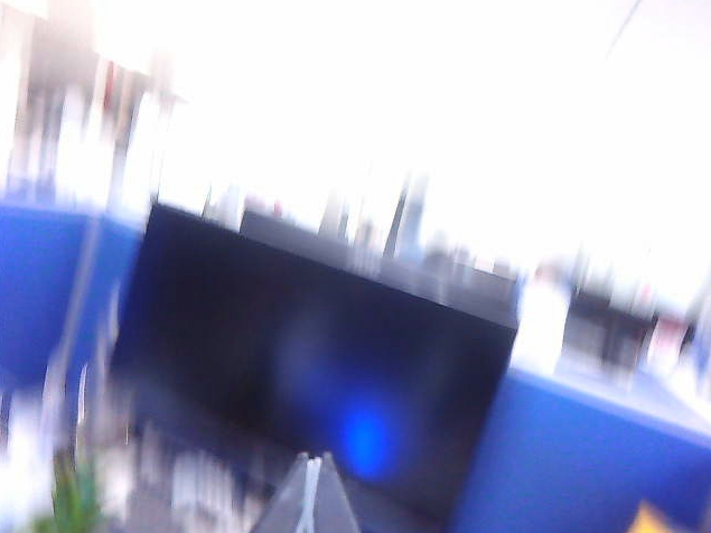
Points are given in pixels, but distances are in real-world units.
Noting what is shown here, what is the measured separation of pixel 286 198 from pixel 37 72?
157.7cm

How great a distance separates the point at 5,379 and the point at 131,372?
0.956 ft

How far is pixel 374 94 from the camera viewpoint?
3.396m

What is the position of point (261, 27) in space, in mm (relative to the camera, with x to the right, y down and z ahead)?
(-639, -1626, 3482)

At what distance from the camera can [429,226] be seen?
3.354 m

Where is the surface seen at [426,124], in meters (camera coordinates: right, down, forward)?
(0.466, -0.935, 3.355)

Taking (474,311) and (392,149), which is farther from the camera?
(392,149)

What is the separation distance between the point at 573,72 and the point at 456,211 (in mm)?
1139

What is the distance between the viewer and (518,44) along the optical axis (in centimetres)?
327.4

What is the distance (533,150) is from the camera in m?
3.258

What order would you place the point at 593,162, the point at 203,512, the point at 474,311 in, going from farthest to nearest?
the point at 593,162, the point at 203,512, the point at 474,311

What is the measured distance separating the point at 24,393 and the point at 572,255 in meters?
3.006

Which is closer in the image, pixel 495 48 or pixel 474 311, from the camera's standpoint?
pixel 474 311

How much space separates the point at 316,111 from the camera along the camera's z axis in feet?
11.287

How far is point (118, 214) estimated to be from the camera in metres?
1.097

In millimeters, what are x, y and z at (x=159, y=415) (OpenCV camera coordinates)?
(-329, 251, 863)

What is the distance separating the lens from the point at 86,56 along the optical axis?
3166 mm

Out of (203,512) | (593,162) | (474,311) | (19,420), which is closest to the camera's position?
(474,311)

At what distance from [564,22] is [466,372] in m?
3.229

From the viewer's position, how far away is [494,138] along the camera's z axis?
3.292 metres

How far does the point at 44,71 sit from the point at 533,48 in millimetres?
2952

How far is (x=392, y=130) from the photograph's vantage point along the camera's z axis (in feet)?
11.097

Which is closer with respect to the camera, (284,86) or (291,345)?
(291,345)
